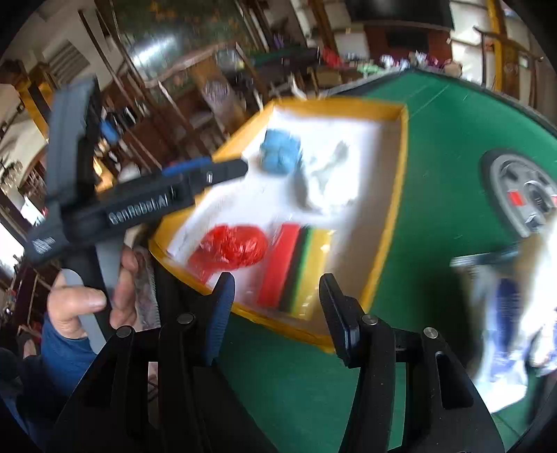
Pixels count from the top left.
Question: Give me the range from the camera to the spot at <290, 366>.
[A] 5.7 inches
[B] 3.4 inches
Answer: A

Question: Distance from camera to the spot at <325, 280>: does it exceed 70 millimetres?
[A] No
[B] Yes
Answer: B

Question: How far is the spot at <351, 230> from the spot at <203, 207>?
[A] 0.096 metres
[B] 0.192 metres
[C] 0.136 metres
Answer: B

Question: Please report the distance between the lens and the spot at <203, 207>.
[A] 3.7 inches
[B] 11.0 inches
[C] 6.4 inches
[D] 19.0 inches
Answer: B

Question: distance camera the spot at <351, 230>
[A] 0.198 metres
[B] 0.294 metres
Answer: A

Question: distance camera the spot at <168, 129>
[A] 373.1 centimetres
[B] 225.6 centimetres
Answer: B

